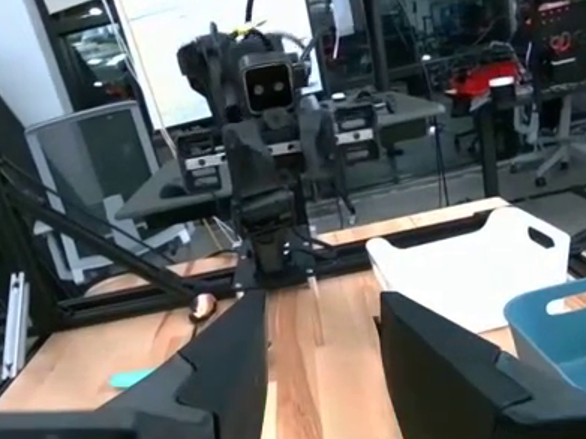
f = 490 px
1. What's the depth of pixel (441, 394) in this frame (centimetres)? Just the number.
7.3
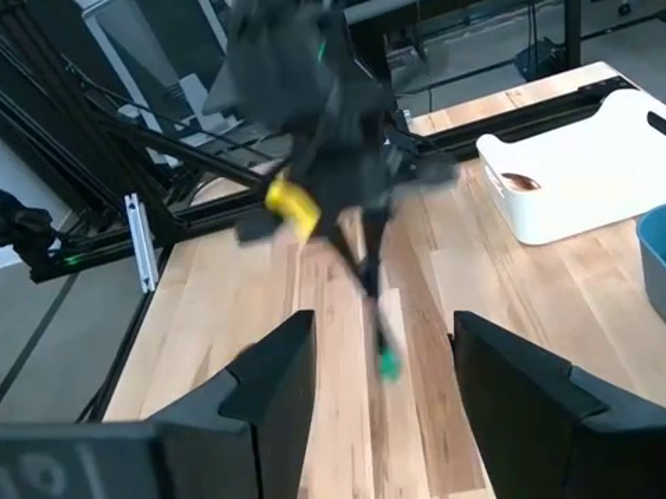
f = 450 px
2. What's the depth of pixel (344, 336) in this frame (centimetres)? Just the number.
49.5
